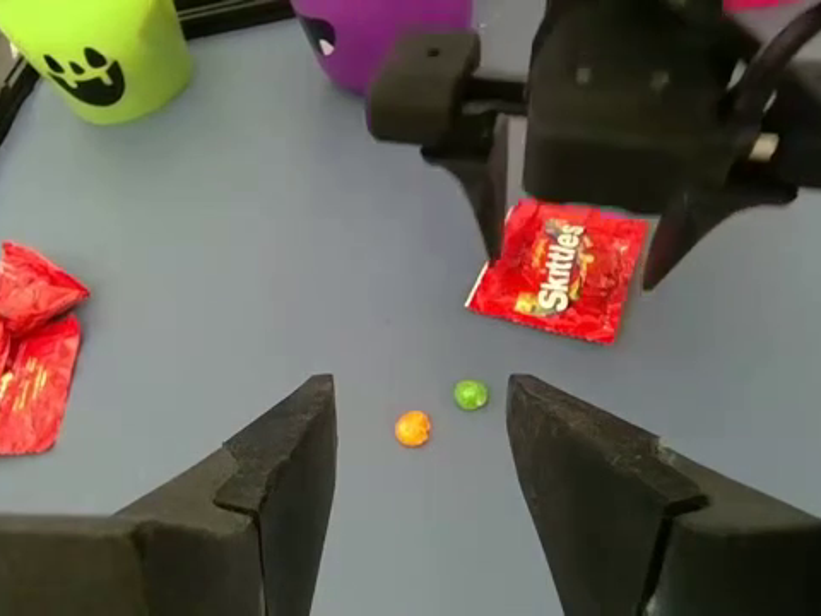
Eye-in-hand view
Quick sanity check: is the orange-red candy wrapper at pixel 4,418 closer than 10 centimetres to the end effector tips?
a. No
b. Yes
a
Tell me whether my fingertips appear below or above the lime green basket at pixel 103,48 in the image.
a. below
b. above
a
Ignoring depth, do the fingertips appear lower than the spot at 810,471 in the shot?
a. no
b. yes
a
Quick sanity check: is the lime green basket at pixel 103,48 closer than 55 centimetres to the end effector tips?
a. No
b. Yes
b
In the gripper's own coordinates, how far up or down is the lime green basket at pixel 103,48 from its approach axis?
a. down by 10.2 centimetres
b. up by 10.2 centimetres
b
